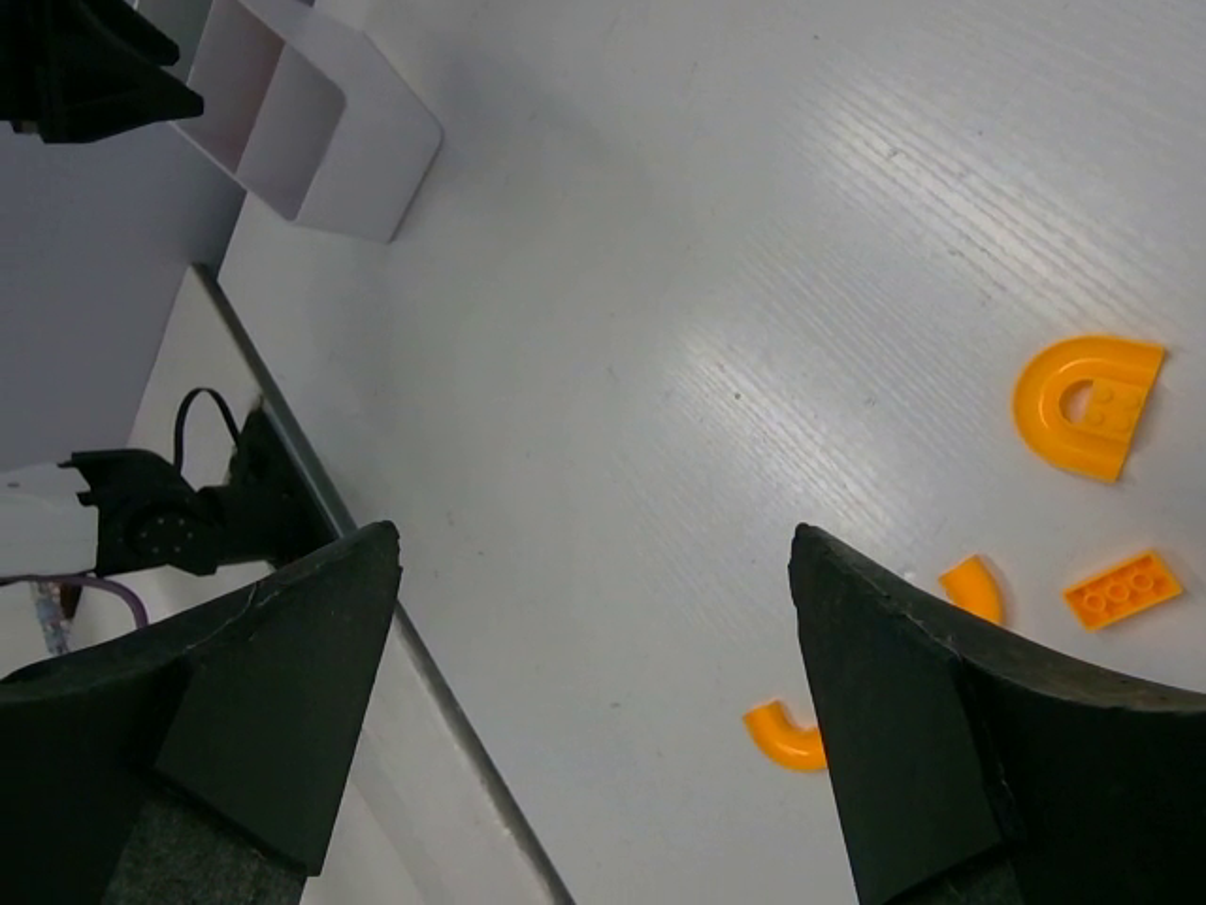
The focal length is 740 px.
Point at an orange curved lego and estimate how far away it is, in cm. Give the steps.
Position in the image: (1116, 366)
Opposite edges: (1054, 465), (1103, 336)
Apparent span = sqrt((1103 - 1054)^2 + (465 - 336)^2) = 138 px
Physical span ≈ 4.7 cm
Depth = focal length * physical span / apparent span = 740 * 4.7 / 138 = 25.2 cm
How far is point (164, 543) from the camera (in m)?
0.497
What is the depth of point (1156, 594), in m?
0.242
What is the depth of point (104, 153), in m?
0.608
